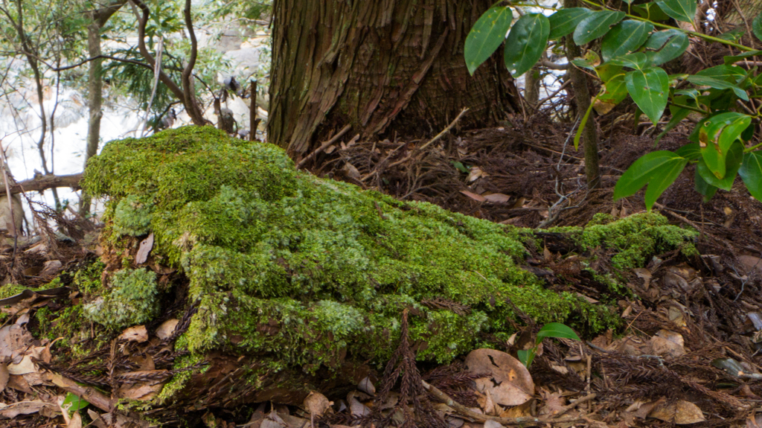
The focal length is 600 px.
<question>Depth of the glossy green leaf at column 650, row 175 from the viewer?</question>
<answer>65.9 cm</answer>
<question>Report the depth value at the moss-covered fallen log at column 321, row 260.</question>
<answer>69.5 cm</answer>
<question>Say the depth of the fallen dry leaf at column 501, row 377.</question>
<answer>66.9 cm</answer>
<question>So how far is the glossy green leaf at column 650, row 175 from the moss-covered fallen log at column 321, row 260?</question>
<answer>37.9 cm</answer>
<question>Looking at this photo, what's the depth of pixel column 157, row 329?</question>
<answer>64.3 cm</answer>
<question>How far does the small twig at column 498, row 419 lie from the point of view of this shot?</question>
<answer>62.1 cm</answer>
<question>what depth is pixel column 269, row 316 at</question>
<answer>59.8 cm</answer>
